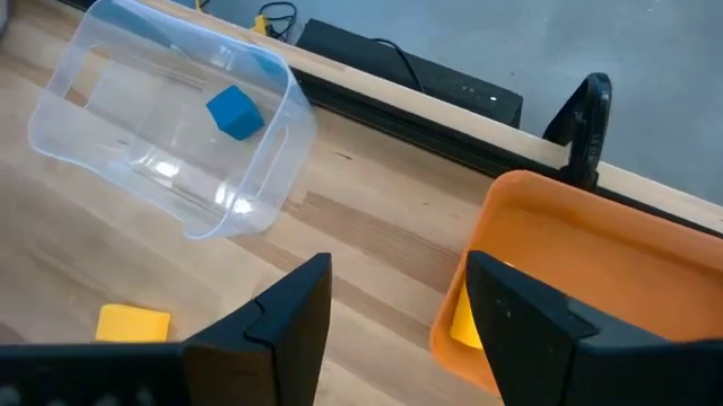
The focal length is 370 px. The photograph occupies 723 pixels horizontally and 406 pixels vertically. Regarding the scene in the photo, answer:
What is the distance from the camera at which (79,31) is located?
1.000 feet

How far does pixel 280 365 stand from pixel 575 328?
0.167ft

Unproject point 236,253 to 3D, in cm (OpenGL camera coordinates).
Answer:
(-11.7, -4.3, -32.4)

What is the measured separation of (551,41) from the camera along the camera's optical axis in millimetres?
1174

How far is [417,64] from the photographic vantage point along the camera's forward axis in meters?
0.703

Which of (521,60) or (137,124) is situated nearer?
(137,124)

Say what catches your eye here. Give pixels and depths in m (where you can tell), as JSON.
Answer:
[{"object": "clear tray", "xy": [170, 134]}, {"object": "orange tray", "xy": [588, 271], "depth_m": 0.265}, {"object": "blue cube", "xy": [235, 111], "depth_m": 0.306}]

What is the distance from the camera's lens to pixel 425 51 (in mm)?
1247

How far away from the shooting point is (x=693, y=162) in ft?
3.410

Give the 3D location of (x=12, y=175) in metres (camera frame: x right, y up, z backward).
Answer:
(-0.380, 0.031, -0.388)

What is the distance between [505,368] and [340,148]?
260 mm

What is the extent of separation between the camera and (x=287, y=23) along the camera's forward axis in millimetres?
1352

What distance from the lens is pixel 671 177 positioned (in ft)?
3.418

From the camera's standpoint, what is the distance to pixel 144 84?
37.2 cm

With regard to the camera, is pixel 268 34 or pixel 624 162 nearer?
pixel 624 162

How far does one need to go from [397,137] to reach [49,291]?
0.369m

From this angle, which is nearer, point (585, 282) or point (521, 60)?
point (585, 282)

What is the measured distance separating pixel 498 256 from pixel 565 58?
1141mm
